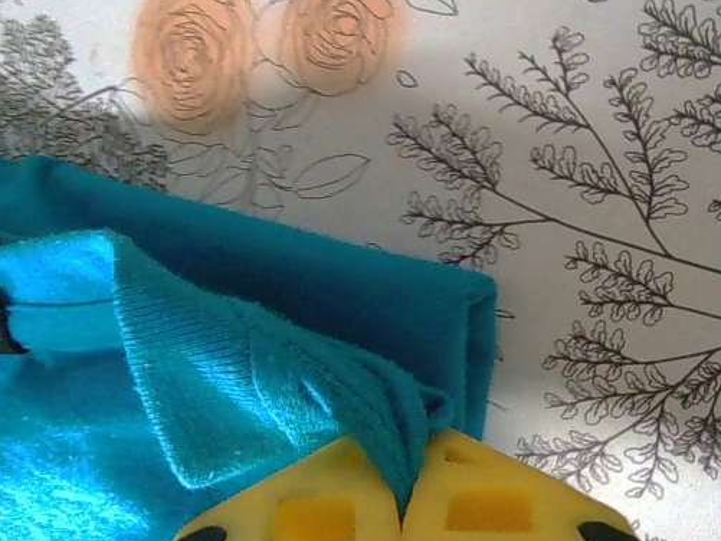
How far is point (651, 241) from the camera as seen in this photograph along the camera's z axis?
0.095 m

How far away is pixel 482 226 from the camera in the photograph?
0.358 feet

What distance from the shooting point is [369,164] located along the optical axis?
4.69 inches

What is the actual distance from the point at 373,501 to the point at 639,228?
64 mm

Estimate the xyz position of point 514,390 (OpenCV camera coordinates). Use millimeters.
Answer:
(31, 24, 112)

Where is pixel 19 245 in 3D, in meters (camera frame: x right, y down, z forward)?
(-0.064, -0.005, 0.108)

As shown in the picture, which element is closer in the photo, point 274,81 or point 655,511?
point 655,511

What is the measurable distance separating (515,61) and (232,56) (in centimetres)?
6.8

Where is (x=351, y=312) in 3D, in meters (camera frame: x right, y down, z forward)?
(-0.002, 0.008, 0.107)

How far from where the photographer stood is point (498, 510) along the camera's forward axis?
72mm

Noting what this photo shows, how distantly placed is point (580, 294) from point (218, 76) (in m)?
0.096

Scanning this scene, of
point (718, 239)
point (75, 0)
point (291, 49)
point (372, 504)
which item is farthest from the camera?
point (75, 0)

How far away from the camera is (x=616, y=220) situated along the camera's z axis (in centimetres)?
9.7

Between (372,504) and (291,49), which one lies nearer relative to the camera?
(372,504)

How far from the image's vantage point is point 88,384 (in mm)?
122

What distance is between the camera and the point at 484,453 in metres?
0.081

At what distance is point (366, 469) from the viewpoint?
78 millimetres

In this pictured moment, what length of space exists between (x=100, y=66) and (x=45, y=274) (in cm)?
7.3

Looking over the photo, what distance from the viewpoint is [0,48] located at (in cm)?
17.4

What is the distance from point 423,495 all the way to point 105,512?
0.086m

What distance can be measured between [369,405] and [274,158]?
0.070 meters

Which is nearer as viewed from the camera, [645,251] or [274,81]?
[645,251]

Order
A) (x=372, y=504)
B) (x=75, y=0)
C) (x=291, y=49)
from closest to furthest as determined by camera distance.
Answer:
(x=372, y=504) < (x=291, y=49) < (x=75, y=0)
